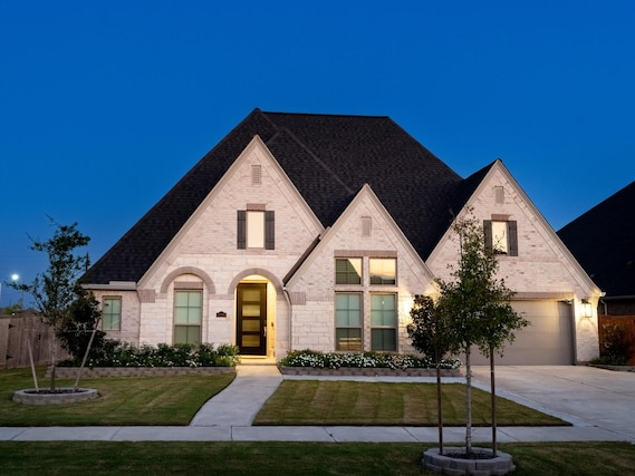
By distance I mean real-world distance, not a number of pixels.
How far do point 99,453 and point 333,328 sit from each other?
45.7ft

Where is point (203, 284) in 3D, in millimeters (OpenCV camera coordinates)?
(-4116, 1694, 23900)

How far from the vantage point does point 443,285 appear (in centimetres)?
978

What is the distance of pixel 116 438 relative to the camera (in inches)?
433

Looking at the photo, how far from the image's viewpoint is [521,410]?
1430 centimetres

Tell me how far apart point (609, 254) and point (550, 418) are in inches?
849

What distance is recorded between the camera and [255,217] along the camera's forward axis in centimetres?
2473

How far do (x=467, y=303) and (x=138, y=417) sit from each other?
702 cm

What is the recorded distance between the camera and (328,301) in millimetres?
23389

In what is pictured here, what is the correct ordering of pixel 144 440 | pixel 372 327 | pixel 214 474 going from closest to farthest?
pixel 214 474, pixel 144 440, pixel 372 327

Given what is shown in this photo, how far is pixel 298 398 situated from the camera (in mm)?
15526

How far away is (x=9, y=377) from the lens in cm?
2010

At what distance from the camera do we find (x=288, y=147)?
28.7 metres

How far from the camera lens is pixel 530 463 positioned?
31.9 feet

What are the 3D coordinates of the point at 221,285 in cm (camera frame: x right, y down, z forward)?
(-347, 173, 2386)

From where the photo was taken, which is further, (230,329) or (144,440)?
(230,329)

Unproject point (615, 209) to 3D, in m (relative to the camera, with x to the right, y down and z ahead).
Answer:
(16.22, -1.58, 35.84)

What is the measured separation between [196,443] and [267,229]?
14.4 meters

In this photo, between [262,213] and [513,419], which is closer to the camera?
[513,419]

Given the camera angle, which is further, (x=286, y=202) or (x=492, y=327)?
(x=286, y=202)

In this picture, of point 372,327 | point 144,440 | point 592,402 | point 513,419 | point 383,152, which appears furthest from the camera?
point 383,152

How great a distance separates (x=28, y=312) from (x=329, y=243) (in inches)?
494

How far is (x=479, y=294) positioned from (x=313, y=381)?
10.1 m
